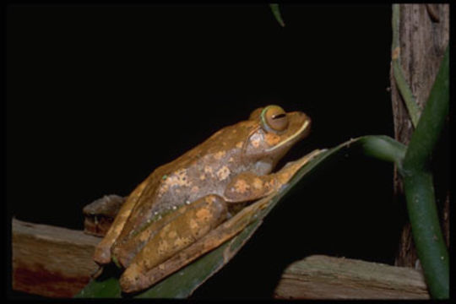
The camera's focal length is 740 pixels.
The frog at <202, 196>, length end to end? Tell me briefly.

The longest visible dimension of the frog at <202, 196> is 0.066 m.

For this image, determine the depth of the green leaf at <236, 242>. Tell me briefly.

Seen from the camera, the green leaf at <236, 242> lies at a depth of 0.162 m.

To pick up the green plant stem at <425, 187>, how wide is it across? Tell me briefly.

The green plant stem at <425, 187> is roughly 0.006 m across.

How wide does the hand have to open to take the frog at <202, 196>? Tell me briefly.

The frog at <202, 196> measures 0.025 m across.

